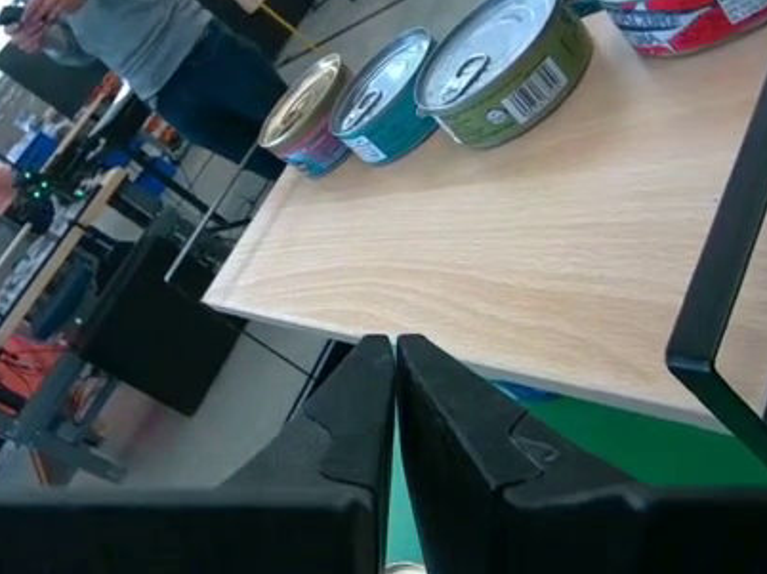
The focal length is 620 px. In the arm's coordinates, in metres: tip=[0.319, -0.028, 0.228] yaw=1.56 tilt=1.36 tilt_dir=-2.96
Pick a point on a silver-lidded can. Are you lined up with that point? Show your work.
Silver-lidded can: pixel (504, 71)
Where the gripper would land if lowered vertically: (633, 561)
Gap right in the image ≈ 0.037 m, ignoring height (the point only appears left of the landing spot because of the viewpoint)
Gap up in the image ≈ 0.190 m
Image right, in the arm's axes = (cos(yaw), sin(yaw)) = (cos(1.56), sin(1.56)) = (0.011, 1.000)
Image up, in the arm's axes = (-sin(yaw), cos(yaw)) = (-1.000, 0.011)
Move = gap right * image right + gap up * image up = 0.037 * (0.011, 1.000) + 0.190 * (-1.000, 0.011) = (-0.190, 0.039) m
Goal = tip + move = (0.319, -0.028) + (-0.190, 0.039) = (0.129, 0.011) m
Distance to move = sqrt((-0.190)^2 + 0.039^2) = 0.194 m
Lined up (within 0.02 m)? 0.194 >= 0.02, so no
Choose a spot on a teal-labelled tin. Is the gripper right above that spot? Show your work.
Teal-labelled tin: pixel (380, 128)
Where the gripper would land if lowered vertically: (633, 561)
Gap right in the image ≈ -0.040 m
Gap up in the image ≈ 0.259 m
Image right, in the arm's axes = (cos(yaw), sin(yaw)) = (cos(1.56), sin(1.56)) = (0.011, 1.000)
Image up, in the arm's axes = (-sin(yaw), cos(yaw)) = (-1.000, 0.011)
Move = gap right * image right + gap up * image up = -0.040 * (0.011, 1.000) + 0.259 * (-1.000, 0.011) = (-0.259, -0.037) m
Goal = tip + move = (0.319, -0.028) + (-0.259, -0.037) = (0.060, -0.065) m
Distance to move = sqrt((-0.259)^2 + (-0.037)^2) = 0.262 m
Lined up (within 0.02 m)? 0.262 >= 0.02, so no
